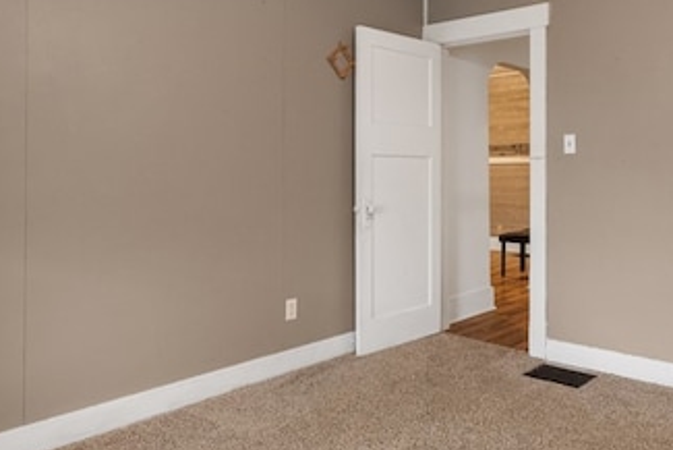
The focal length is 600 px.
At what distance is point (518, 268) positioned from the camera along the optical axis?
21.6 feet

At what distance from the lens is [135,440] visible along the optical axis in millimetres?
2742

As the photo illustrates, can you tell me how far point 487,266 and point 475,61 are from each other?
165 centimetres

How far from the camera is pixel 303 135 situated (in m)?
3.46

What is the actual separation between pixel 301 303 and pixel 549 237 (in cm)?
151

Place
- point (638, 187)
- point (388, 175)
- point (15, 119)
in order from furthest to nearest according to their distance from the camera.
point (388, 175)
point (638, 187)
point (15, 119)

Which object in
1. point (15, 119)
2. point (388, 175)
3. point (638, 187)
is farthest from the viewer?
point (388, 175)

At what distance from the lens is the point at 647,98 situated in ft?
9.73

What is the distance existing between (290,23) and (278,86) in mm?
370

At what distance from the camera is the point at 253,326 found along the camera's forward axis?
3.32 metres

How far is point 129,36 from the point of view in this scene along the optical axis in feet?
9.12

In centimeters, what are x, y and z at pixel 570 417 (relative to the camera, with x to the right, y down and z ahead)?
(108, 88, 268)

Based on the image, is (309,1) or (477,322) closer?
(309,1)

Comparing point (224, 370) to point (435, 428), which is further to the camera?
point (224, 370)

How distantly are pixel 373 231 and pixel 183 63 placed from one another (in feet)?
4.78

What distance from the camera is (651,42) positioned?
2919 mm

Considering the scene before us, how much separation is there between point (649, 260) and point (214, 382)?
234cm

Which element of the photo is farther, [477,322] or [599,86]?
[477,322]

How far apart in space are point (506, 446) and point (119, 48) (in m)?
2.37

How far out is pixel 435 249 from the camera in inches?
159

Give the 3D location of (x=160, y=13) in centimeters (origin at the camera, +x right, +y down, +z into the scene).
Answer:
(-79, -99, 286)

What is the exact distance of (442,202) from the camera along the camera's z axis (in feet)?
13.5

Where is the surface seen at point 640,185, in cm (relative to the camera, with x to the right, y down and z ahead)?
(166, -21, 303)
